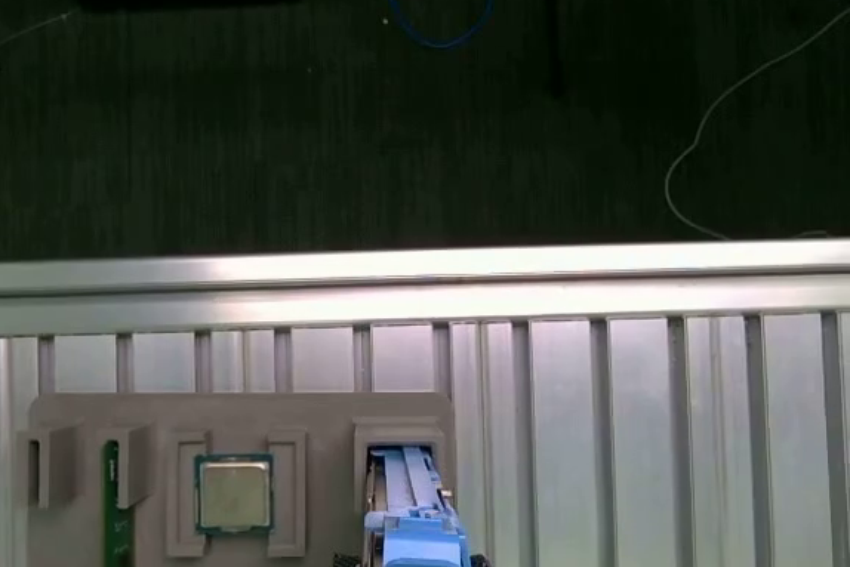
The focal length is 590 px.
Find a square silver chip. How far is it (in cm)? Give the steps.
Position in the image: (233, 498)
Endpoints: (233, 456), (233, 532)
Span in the image = 532 − 456 = 76 px
Physical span ≈ 3.5 cm
Distance = focal length × physical span / span in the image = 590 × 3.5 / 76 = 27.2 cm
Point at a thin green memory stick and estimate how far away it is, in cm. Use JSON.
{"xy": [117, 520], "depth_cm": 26.4}
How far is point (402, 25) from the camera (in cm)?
111.4
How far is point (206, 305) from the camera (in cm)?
29.2
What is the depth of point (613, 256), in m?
0.294
